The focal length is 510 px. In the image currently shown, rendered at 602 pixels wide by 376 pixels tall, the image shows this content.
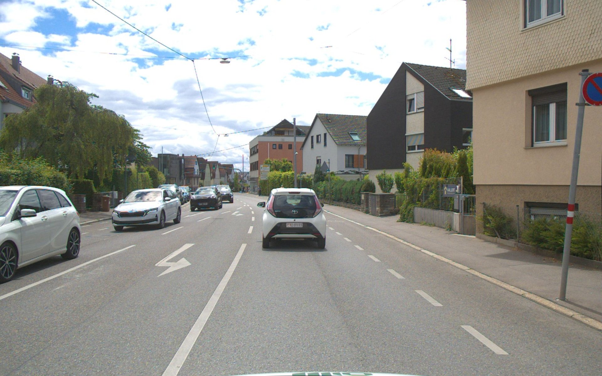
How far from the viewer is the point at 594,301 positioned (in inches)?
263

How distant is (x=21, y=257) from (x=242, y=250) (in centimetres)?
482

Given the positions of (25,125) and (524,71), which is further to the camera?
(25,125)

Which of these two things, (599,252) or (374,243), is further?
(374,243)

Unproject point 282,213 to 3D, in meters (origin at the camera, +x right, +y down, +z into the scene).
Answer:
(-0.56, 0.64, 12.05)

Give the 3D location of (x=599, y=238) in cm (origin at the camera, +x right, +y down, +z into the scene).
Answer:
(521, 90, 897)

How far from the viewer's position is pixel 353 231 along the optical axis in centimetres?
1781

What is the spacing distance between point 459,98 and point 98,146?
23.8 metres

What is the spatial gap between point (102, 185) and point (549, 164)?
28.2 metres

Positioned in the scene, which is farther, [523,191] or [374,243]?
[374,243]

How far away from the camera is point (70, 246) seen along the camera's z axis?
35.1 ft

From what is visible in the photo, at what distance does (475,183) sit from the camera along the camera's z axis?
14.2 m

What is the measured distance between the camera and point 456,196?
53.6 feet

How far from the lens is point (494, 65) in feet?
42.8

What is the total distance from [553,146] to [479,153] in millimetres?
2409

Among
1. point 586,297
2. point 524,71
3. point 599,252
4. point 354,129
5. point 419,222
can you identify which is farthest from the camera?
point 354,129

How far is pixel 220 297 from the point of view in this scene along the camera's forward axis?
6.93m

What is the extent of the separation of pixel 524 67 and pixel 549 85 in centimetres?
77

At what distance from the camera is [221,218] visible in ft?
78.2

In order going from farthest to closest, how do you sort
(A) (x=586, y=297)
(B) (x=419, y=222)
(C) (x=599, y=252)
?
(B) (x=419, y=222) > (C) (x=599, y=252) > (A) (x=586, y=297)

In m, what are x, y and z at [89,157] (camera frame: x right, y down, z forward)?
(-11.87, -1.46, 27.73)

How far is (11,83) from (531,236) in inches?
1755

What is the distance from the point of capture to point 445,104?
3437cm
